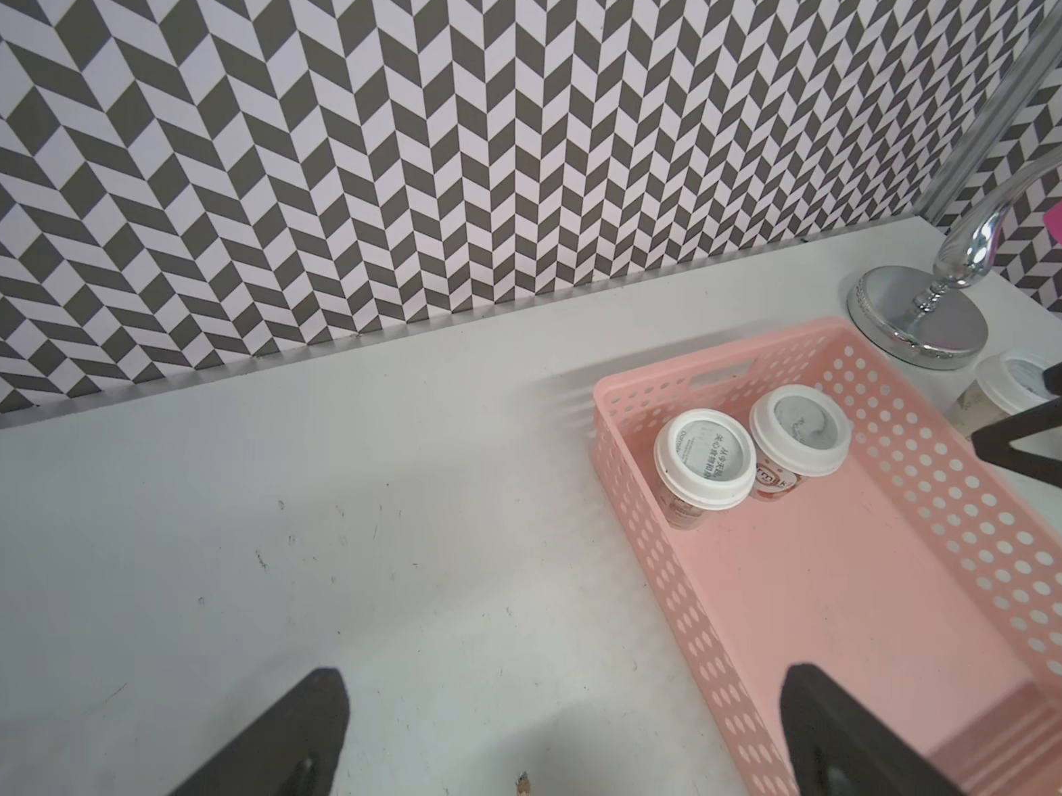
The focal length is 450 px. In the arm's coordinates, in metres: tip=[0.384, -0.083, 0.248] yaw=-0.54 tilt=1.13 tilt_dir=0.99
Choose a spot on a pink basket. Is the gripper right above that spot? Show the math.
Pink basket: at (902, 577)
Where the gripper would land: (514, 754)
Error right in the picture ≈ 0.308 m
Error up in the picture ≈ 0.109 m
Picture right, in the arm's axes = (cos(yaw), sin(yaw)) = (cos(-0.54), sin(-0.54)) = (0.858, -0.514)
Picture up, in the arm's axes = (-sin(yaw), cos(yaw)) = (0.514, 0.858)
Move = error right × picture right + error up × picture up = 0.308 × (0.858, -0.514) + 0.109 × (0.514, 0.858) = (0.320, -0.065) m
Target = tip + move = (0.384, -0.083) + (0.320, -0.065) = (0.704, -0.148) m
Distance to move = √(0.320² + (-0.065)²) = 0.327 m
Lined up (within 0.02 m)? 0.327 ≥ 0.02, so no
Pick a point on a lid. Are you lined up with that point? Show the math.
Lid: at (802, 428)
Where the gripper would land: (514, 754)
Error right in the picture ≈ 0.219 m
Error up in the picture ≈ 0.192 m
Picture right, in the arm's axes = (cos(yaw), sin(yaw)) = (cos(-0.54), sin(-0.54)) = (0.858, -0.514)
Picture up, in the arm's axes = (-sin(yaw), cos(yaw)) = (0.514, 0.858)
Move = error right × picture right + error up × picture up = 0.219 × (0.858, -0.514) + 0.192 × (0.514, 0.858) = (0.287, 0.052) m
Target = tip + move = (0.384, -0.083) + (0.287, 0.052) = (0.671, -0.031) m
Distance to move = √(0.287² + 0.052²) = 0.292 m
Lined up (within 0.02 m)? 0.292 ≥ 0.02, so no
